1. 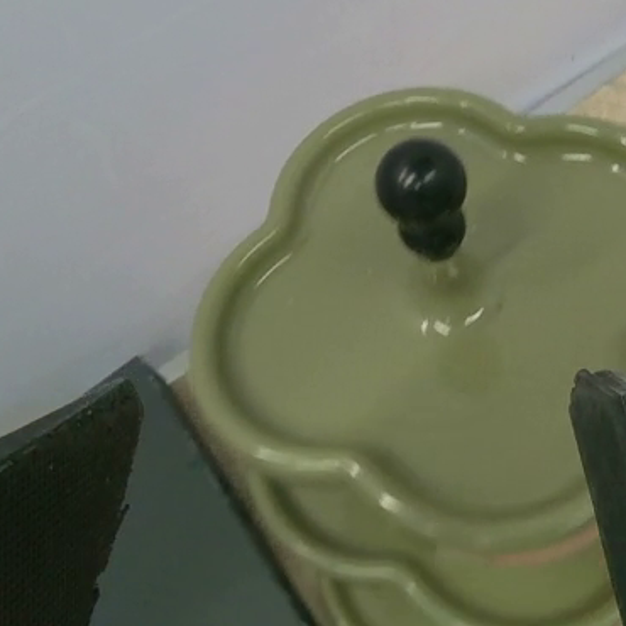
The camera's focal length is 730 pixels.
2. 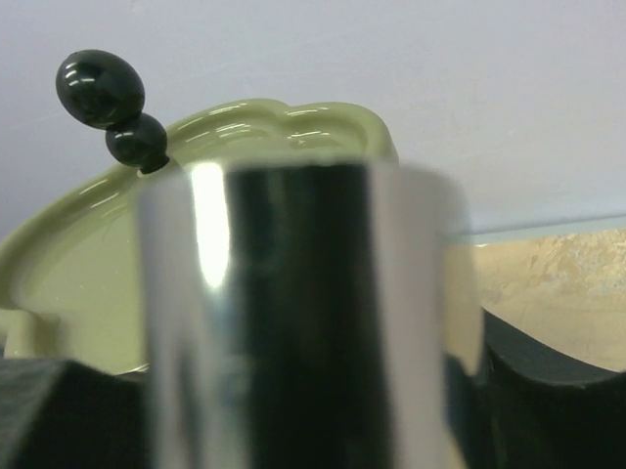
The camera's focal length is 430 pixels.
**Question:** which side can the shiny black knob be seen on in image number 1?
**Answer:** right

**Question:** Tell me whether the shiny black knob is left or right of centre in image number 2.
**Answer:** left

